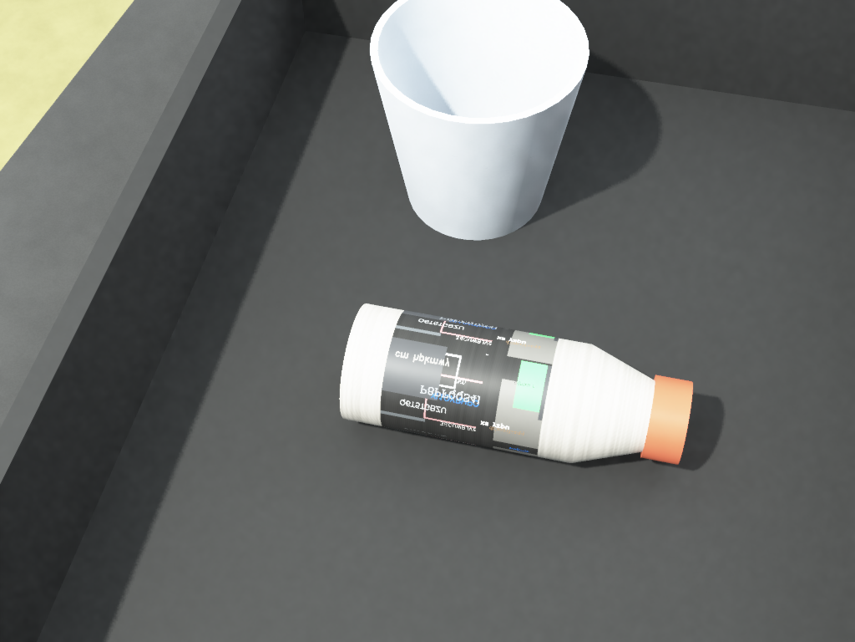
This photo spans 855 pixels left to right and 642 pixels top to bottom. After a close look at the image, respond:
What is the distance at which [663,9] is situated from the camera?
0.528 meters

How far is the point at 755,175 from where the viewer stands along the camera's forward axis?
52.6 centimetres

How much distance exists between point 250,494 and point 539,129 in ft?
0.565

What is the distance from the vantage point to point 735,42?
1.748ft

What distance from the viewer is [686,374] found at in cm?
46.5

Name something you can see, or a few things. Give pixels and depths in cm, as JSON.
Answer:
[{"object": "bottle", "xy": [507, 389], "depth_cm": 41.4}]

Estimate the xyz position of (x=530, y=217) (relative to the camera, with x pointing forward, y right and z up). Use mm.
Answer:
(511, 44, 44)

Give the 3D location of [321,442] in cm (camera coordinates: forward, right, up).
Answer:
(44.9, -4.0, -4.6)

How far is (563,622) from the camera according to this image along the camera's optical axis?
1.332ft

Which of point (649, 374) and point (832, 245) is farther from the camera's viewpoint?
point (832, 245)

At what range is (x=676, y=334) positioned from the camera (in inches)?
18.74

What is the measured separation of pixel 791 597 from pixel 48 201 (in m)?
0.347

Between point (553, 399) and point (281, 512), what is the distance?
10.7cm

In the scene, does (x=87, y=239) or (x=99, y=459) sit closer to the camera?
(x=99, y=459)

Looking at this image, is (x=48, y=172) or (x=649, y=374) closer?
(x=649, y=374)

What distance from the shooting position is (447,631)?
15.93 inches

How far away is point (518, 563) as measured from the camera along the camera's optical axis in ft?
1.374

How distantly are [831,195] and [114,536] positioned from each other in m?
0.328
